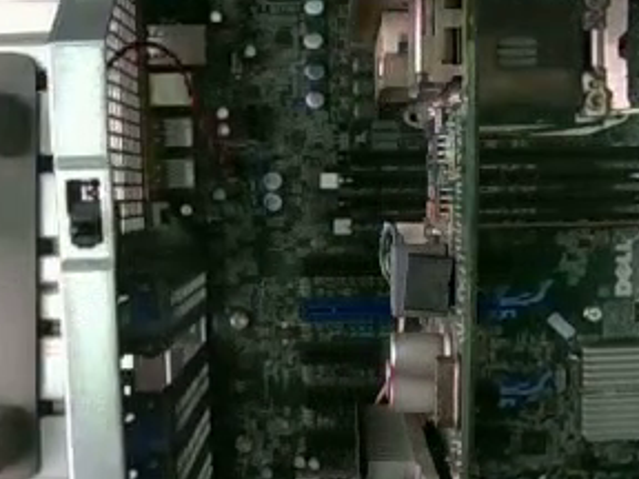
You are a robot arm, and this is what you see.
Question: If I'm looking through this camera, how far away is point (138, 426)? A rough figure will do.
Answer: It's about 297 millimeters away.

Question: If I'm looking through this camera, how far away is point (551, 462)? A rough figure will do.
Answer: It's about 407 millimeters away.

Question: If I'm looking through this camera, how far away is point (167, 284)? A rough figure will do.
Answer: It's about 310 millimeters away.

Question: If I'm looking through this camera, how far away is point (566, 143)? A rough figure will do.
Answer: It's about 397 millimeters away.

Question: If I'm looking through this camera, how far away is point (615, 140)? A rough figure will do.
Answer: It's about 397 millimeters away.

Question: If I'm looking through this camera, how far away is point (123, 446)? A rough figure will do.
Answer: It's about 260 millimeters away.

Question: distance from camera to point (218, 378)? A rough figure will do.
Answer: Point (218, 378) sits about 409 millimeters away.

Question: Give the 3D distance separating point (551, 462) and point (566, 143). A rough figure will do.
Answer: Around 150 millimeters, point to point.

